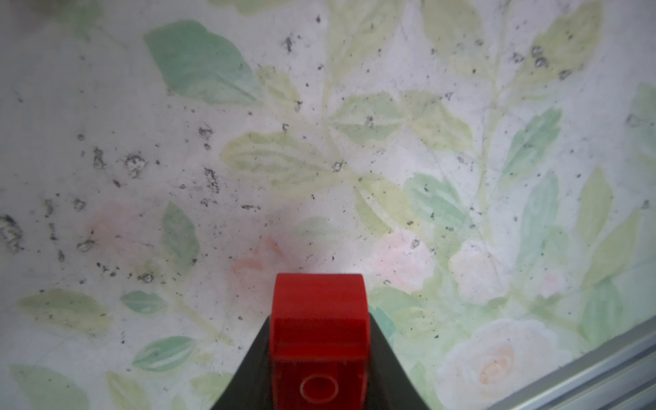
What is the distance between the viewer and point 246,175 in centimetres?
11.3

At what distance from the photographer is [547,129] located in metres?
0.121

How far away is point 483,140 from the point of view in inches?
4.70

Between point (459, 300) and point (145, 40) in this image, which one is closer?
point (145, 40)

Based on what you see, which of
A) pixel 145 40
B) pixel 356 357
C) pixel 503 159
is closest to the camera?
pixel 356 357

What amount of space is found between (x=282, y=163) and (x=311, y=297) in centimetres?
6.2

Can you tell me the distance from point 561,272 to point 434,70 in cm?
13.7

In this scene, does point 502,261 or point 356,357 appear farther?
point 502,261

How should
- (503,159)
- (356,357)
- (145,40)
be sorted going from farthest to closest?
1. (503,159)
2. (145,40)
3. (356,357)

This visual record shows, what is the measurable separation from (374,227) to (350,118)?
5.4cm

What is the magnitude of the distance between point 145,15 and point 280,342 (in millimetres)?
133

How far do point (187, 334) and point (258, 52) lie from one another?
0.141 m

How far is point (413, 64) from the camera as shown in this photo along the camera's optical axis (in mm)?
110

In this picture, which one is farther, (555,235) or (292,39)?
(555,235)

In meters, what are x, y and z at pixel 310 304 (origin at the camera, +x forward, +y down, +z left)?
(0.074, 0.032, 0.003)

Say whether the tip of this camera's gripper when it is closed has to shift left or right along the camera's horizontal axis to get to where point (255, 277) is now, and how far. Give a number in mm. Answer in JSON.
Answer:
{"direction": "left", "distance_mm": 35}

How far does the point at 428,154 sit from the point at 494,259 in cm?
7.2

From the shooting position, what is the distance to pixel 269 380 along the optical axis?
7.5 cm

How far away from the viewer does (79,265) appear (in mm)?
115

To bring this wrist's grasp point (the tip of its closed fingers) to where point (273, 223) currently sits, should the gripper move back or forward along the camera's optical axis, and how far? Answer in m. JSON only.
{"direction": "forward", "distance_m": 0.024}

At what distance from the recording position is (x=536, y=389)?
0.154 m

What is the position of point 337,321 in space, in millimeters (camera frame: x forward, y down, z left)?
(71, 35, -5)

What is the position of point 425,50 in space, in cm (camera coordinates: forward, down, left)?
(10.9, -6.6, -5.0)

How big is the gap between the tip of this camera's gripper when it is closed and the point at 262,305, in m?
0.046

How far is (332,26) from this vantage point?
104mm

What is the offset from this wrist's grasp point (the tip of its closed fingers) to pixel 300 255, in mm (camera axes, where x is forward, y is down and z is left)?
(28, -22, 11)

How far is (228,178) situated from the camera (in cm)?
11.3
